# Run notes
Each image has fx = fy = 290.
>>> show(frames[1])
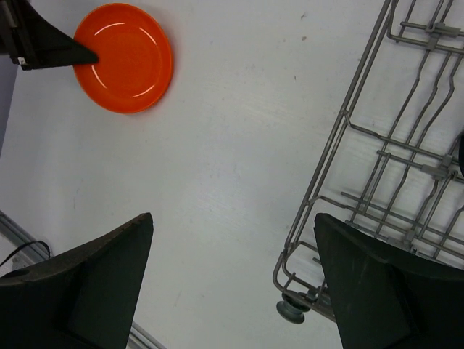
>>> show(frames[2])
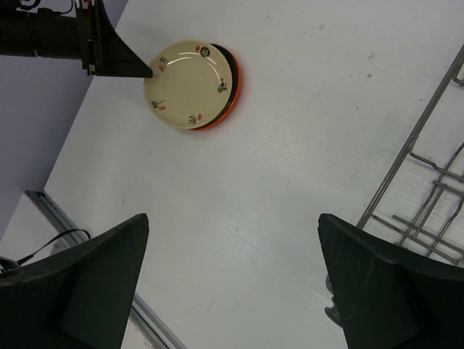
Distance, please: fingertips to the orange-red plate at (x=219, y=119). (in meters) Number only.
0.331
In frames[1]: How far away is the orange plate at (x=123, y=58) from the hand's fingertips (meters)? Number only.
0.388
